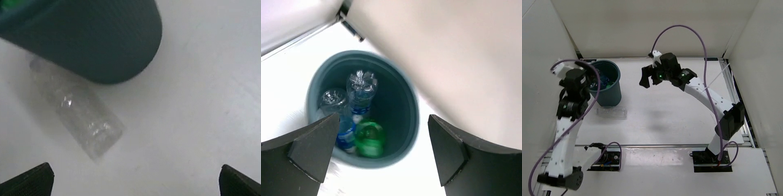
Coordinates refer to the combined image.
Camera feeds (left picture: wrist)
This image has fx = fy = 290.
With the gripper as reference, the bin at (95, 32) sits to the left.
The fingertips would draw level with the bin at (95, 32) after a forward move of 19 cm.
